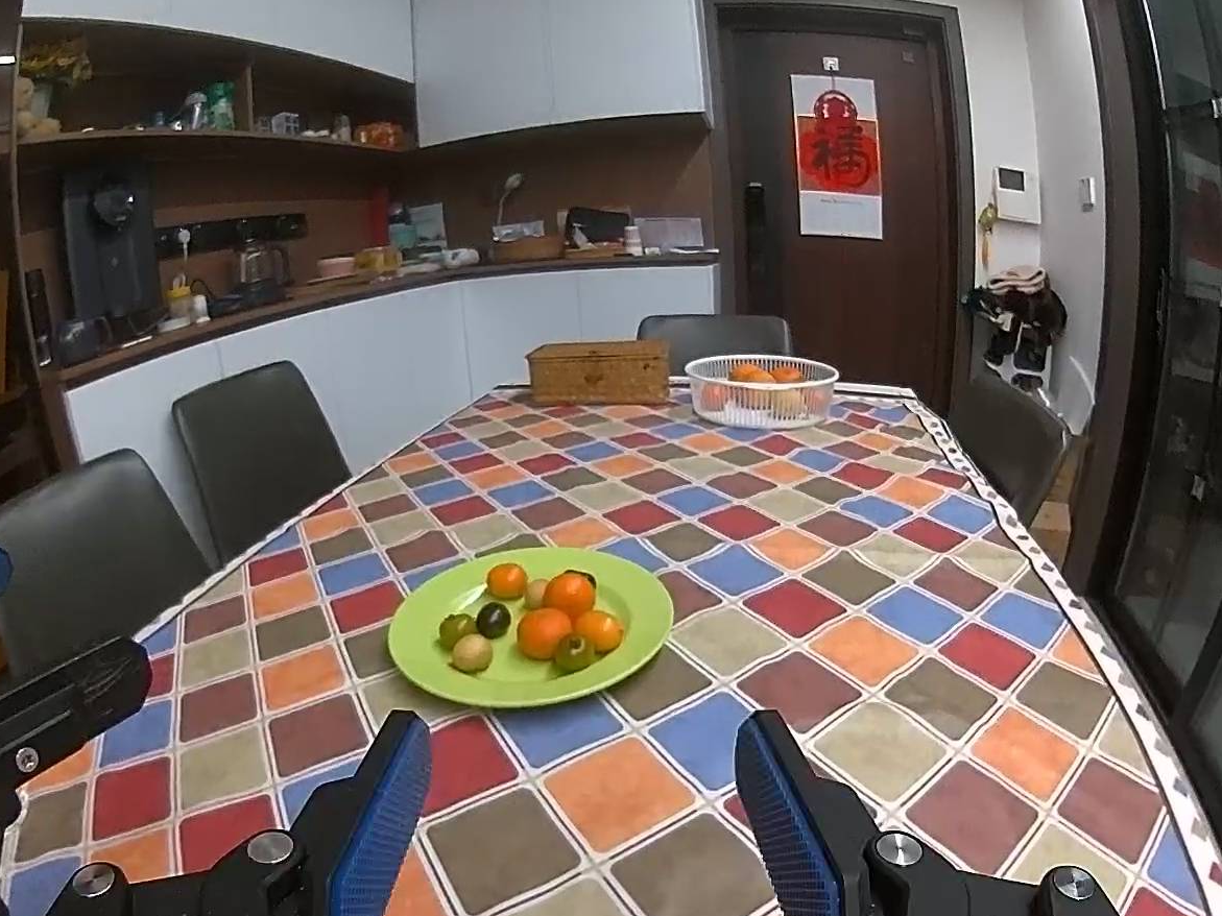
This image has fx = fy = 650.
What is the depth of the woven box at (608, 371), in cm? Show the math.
Actual size ≈ 25.2 cm
Edge pixels: (530, 373), (668, 371)
Size in the image = √((668 - 530)² + (373 - 371)²) = 138 px
Depth = focal length × actual size / size in the image = 650 × 25.2 / 138 = 118.7 cm
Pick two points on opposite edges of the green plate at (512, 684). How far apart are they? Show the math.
Actual size ≈ 21.9 cm
Edge pixels: (389, 648), (672, 607)
Size in the image = √((672 - 389)² + (648 - 607)²) = 286 px
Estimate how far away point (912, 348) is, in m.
2.25
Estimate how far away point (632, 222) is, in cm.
211.6
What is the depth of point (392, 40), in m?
1.64
